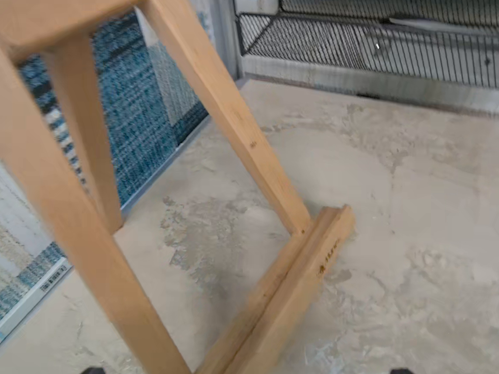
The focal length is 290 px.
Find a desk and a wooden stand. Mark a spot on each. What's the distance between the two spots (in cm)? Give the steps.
Desk: pixel (456, 234), depth ≈ 26.6 cm
Wooden stand: pixel (257, 333), depth ≈ 17.7 cm
Difference across the image ≈ 19.0 cm
Depth difference = 26.6 - 17.7 = 8.9 cm
Straight-line distance = √(difference across the image² + depth difference²) = √(19.0² + 8.9²) = 21.0 cm
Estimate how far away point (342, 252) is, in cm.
26.7
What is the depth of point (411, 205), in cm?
29.2
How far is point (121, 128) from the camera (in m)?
0.36
